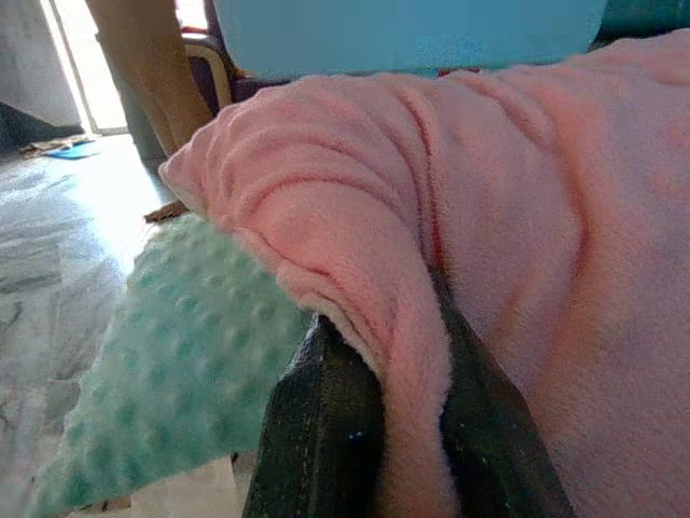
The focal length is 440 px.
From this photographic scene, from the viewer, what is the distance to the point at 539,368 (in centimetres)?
8.2

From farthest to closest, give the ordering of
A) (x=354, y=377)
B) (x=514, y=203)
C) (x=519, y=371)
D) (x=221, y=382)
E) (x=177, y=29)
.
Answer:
(x=177, y=29) → (x=221, y=382) → (x=514, y=203) → (x=519, y=371) → (x=354, y=377)

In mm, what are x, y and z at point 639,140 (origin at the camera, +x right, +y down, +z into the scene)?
(74, -31, 113)

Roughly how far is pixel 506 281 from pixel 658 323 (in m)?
0.03

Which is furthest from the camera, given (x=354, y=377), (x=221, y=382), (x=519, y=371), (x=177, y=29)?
(x=177, y=29)

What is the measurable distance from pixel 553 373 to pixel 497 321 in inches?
0.54

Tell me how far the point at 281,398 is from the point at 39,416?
2.720 feet

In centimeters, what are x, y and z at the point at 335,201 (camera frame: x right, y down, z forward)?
(-0.3, -1.1, 7.9)

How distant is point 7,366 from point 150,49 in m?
0.72

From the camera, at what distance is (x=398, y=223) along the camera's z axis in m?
0.08

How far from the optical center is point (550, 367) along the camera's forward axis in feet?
0.27

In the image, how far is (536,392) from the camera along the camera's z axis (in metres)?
0.08

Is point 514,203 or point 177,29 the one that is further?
point 177,29

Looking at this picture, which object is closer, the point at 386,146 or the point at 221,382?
the point at 386,146

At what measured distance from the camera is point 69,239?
1.26 metres

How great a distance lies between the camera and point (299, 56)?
382 mm

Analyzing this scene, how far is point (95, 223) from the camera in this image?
1.36 m

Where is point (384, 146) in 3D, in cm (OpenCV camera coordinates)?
(0.7, -2.6, 10.2)

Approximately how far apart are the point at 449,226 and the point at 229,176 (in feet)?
0.17

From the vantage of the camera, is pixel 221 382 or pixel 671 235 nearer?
pixel 671 235

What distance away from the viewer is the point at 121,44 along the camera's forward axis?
1.01 metres

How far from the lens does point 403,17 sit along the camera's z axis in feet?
1.23

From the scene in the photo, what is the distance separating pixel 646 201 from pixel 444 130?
48 millimetres
